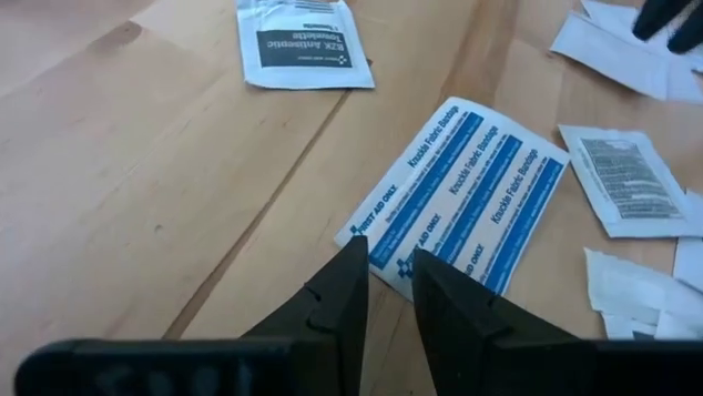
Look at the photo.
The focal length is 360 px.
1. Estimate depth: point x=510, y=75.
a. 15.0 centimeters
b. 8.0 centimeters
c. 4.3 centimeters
a
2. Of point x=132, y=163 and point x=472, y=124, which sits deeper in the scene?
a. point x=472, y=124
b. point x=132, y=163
a
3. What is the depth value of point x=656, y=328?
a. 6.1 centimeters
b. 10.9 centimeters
b
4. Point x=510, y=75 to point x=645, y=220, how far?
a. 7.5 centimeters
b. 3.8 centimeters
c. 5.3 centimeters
a
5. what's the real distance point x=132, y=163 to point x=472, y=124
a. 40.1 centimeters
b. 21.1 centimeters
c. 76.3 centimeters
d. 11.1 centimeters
d
